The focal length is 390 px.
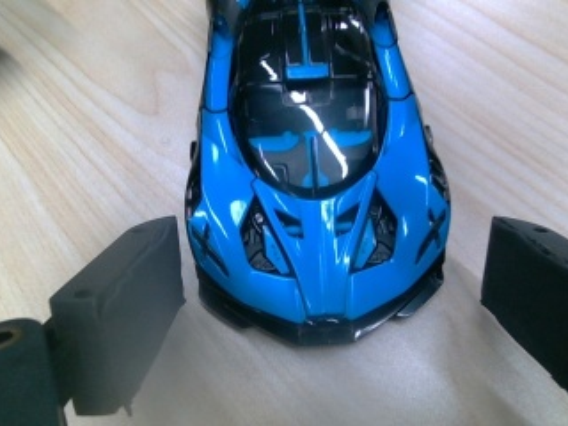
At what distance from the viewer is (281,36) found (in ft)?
0.370

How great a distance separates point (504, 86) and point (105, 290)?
0.491 feet

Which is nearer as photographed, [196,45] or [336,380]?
[336,380]

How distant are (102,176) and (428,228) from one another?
10.7 cm

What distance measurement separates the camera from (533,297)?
0.073 metres

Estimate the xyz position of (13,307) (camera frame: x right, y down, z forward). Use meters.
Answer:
(-0.078, 0.028, 0.114)

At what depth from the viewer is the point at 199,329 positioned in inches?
4.21

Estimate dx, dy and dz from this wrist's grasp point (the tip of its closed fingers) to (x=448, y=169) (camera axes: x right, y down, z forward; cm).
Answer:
(4.2, -2.1, 1.4)

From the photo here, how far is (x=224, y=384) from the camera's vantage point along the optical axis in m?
0.100

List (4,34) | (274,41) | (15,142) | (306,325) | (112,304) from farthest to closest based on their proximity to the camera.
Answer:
(4,34)
(15,142)
(274,41)
(306,325)
(112,304)

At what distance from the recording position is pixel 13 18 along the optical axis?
0.590ft

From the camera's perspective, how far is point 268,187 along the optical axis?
10.0 centimetres

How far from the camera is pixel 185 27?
16.9cm

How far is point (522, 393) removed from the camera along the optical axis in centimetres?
9.3

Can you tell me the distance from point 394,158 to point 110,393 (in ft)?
0.269

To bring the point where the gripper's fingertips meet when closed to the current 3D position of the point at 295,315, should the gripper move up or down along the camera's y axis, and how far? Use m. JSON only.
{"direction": "down", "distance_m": 0.018}

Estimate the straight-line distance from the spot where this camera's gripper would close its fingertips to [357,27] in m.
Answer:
0.063

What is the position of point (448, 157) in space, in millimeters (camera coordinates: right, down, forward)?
(56, -19, 128)

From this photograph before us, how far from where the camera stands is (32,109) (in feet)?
0.498

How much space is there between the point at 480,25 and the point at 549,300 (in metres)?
0.135

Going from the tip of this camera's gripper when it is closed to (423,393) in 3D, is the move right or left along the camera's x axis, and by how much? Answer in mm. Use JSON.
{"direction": "right", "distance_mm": 22}

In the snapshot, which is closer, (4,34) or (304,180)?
(304,180)

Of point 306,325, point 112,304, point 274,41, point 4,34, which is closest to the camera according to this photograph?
point 112,304

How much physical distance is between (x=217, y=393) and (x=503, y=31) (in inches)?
6.78

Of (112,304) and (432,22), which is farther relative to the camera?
(432,22)

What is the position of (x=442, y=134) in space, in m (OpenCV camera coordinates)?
(0.056, -0.028, 0.133)

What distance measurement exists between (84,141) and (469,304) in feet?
0.456
